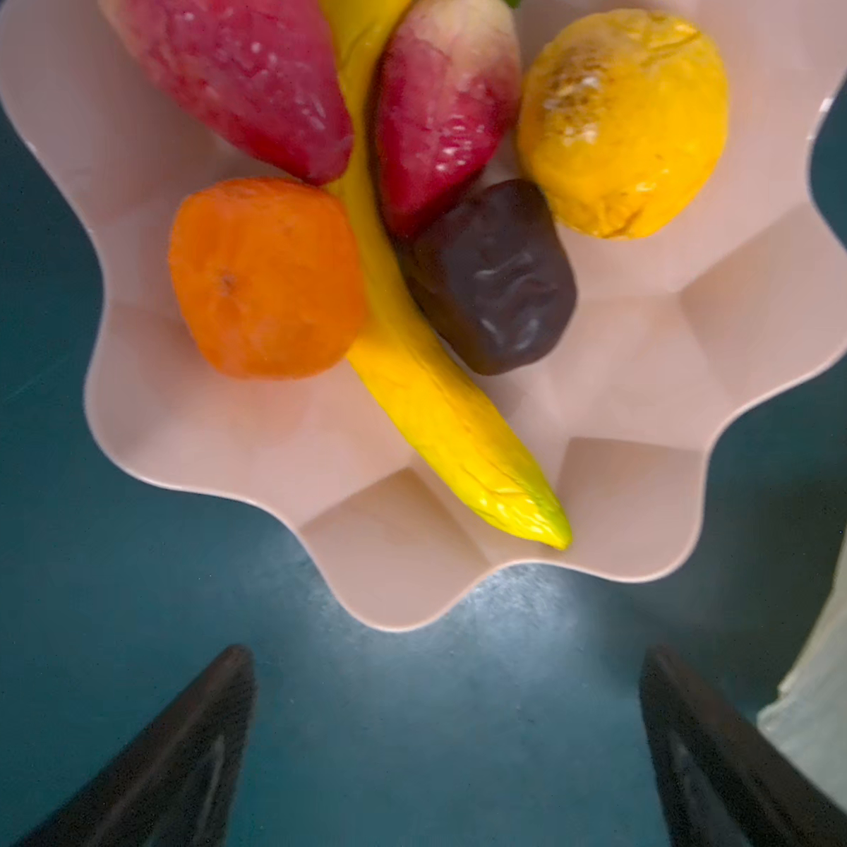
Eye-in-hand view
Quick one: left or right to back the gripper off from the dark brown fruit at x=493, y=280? left
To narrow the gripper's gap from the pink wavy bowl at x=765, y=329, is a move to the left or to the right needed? right
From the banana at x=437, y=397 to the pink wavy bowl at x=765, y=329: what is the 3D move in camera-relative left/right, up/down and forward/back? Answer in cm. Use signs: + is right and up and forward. [+12.0, +2.3, +1.1]
